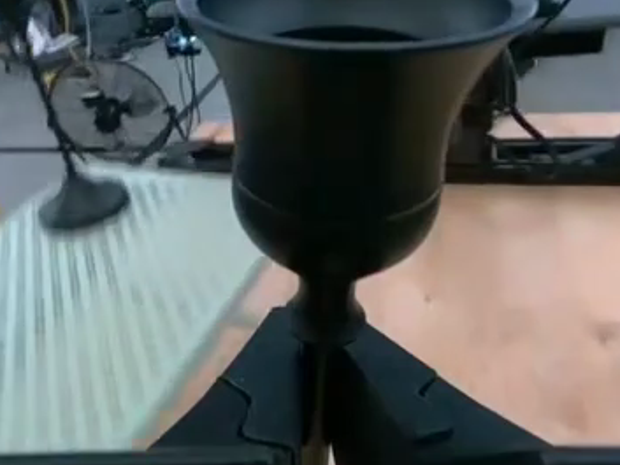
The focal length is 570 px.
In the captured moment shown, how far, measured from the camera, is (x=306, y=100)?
0.066 m

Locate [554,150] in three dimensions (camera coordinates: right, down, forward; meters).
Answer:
(0.259, -0.089, 0.637)

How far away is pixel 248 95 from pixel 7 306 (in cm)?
30.9

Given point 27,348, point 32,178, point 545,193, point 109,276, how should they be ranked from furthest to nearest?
point 32,178
point 545,193
point 109,276
point 27,348

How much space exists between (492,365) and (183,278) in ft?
0.799

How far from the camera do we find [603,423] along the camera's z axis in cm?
38.7

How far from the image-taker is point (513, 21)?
0.071 m

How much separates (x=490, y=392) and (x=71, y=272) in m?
0.298

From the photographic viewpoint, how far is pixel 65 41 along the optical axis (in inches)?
167.77

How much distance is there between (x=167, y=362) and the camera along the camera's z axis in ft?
0.905

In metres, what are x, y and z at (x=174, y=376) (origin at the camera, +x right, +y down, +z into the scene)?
(-0.065, 0.069, 0.269)

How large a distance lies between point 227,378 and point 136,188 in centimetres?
37.5

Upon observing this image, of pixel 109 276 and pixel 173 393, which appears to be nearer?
pixel 173 393

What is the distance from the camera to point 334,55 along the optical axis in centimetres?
6.2

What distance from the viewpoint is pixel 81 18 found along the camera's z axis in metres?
4.293

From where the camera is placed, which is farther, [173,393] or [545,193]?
[545,193]

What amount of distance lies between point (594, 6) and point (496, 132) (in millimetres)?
371

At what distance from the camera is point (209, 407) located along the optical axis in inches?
2.61

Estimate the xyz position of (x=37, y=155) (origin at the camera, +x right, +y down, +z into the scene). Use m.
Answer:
(-1.458, -0.414, 2.898)

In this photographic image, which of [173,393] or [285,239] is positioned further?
[173,393]

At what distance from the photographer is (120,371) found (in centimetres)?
27.2

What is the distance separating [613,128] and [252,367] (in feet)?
2.447

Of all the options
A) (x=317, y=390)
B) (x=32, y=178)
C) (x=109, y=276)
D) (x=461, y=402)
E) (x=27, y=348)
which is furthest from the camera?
(x=32, y=178)
